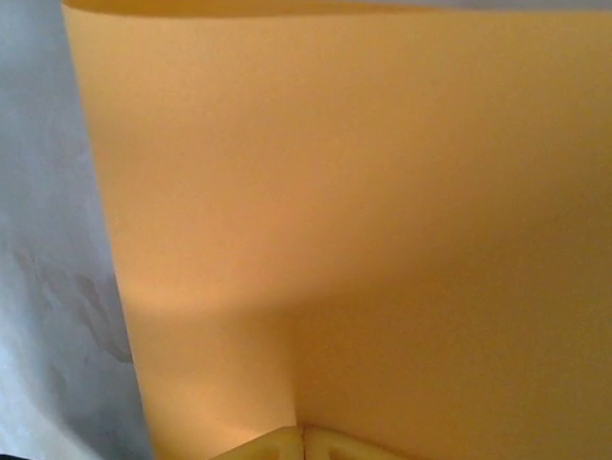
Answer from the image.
**What depth does the camera see point [599, 287] at, in metres? A rough figure will do.**
Approximately 0.06 m

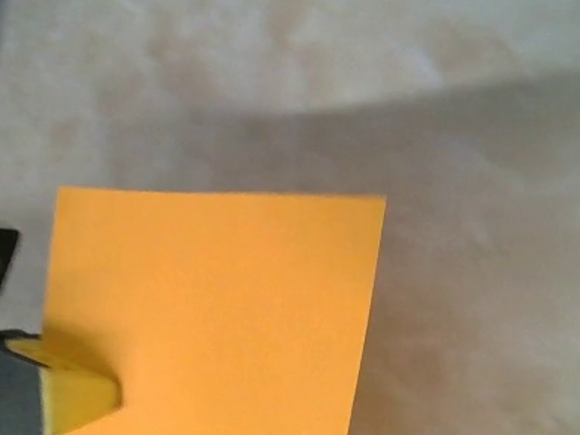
**What depth does the camera see point [414, 216] at, in metres? A rough figure will do.**
Approximately 0.30 m

